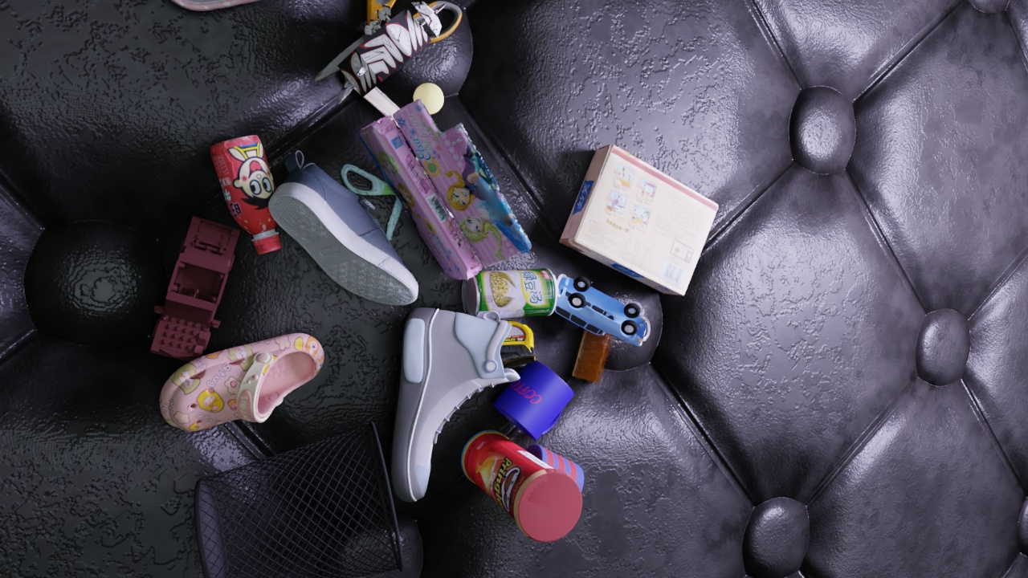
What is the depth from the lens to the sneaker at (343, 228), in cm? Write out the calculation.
Edge pixels: (285, 161), (418, 296)
Real size parallel to the image plane ≈ 23.8 cm
Apparent size = √((418 − 285)² + (296 − 161)²) = 190 px
Focal length ≈ 740 px
Distance = focal length × real size ÷ apparent size = 740 × 23.8 ÷ 190 = 92.7 cm
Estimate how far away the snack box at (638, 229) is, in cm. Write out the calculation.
Edge pixels: (579, 190), (702, 250)
Real size parallel to the image plane ≈ 20.4 cm
Apparent size = √((702 − 579)² + (250 − 190)²) = 137 px
Distance = focal length × real size ÷ apparent size = 740 × 20.4 ÷ 137 = 110.2 cm
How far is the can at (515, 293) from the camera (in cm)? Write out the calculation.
Edge pixels: (462, 296), (557, 292)
Real size parallel to the image plane ≈ 13.2 cm
Apparent size = √((557 − 462)² + (296 − 292)²) = 95 px
Distance = focal length × real size ÷ apparent size = 740 × 13.2 ÷ 95 = 102.8 cm
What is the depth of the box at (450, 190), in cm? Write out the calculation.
Edge pixels: (398, 109), (493, 265)
Real size parallel to the image plane ≈ 22.8 cm
Apparent size = √((493 − 398)² + (265 − 109)²) = 183 px
Distance = focal length × real size ÷ apparent size = 740 × 22.8 ÷ 183 = 92.2 cm
